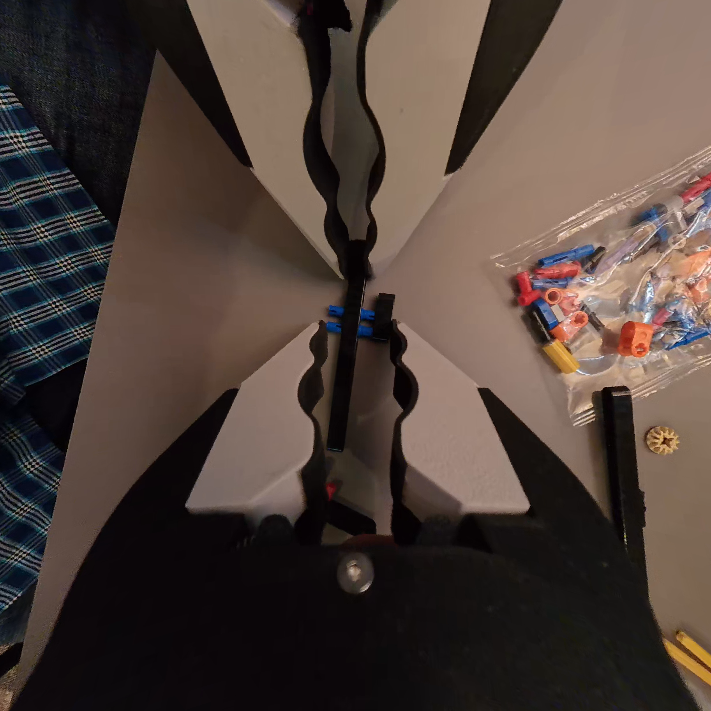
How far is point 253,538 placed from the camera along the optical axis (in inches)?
2.58

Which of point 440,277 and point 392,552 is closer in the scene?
point 392,552

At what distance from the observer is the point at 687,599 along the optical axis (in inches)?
5.65

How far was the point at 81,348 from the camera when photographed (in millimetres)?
207

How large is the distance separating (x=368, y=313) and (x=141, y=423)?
131 mm

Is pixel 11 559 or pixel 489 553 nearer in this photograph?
pixel 489 553

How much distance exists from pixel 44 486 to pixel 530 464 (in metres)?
0.28

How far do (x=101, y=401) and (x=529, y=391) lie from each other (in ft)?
0.71

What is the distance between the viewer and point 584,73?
147 mm

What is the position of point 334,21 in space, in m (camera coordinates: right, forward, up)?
(-0.006, 0.090, 0.096)

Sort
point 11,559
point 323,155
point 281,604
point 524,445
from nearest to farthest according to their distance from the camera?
point 281,604 < point 524,445 < point 323,155 < point 11,559

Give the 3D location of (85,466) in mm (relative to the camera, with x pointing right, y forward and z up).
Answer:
(-142, 167, -58)

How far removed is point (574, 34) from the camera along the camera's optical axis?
0.15 m

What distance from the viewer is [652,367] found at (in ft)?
0.47

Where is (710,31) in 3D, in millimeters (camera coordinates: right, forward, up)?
(164, 142, 149)

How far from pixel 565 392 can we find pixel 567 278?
0.05 meters

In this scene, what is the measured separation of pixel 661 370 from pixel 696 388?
0.02m

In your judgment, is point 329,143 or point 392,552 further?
point 329,143

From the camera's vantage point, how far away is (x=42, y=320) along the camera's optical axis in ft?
0.62

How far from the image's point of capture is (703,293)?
0.14 m

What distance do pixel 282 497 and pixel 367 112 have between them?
9.9 cm

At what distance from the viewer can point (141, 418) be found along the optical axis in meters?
0.17

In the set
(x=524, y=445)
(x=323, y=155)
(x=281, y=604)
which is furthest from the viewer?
(x=323, y=155)
